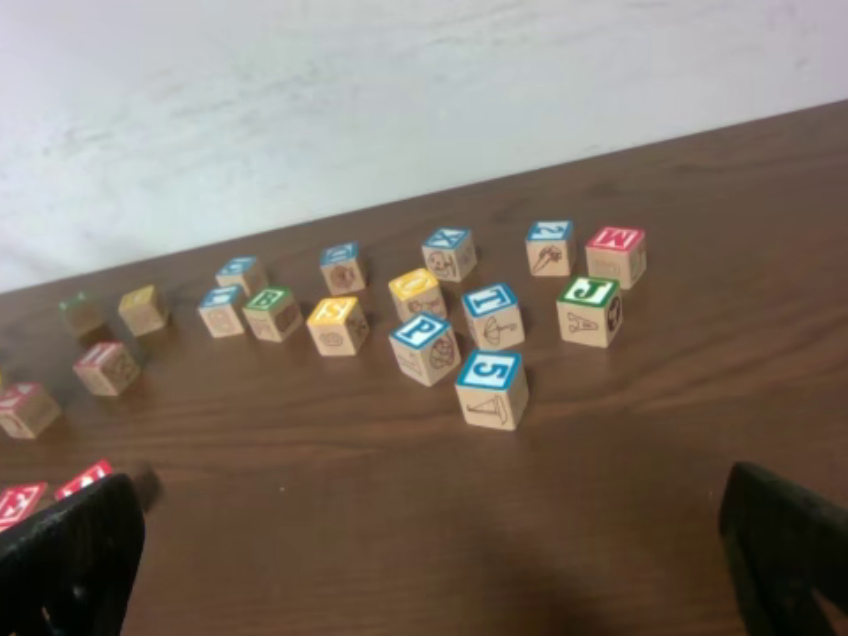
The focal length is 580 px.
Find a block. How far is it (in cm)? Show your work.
Pixel: (423, 341)
Edge pixels: (406, 321), (445, 374)
Size in pixels = √((445 − 406)² + (374 − 321)²) = 66 px
True size ≈ 4.1 cm
Distance from the camera = focal length × true size ÷ size in pixels = 580 × 4.1 ÷ 66 = 36.0 cm
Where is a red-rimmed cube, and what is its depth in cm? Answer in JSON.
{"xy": [23, 500], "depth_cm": 31.9}
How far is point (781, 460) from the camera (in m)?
0.26
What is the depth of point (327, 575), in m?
0.27
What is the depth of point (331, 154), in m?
0.59
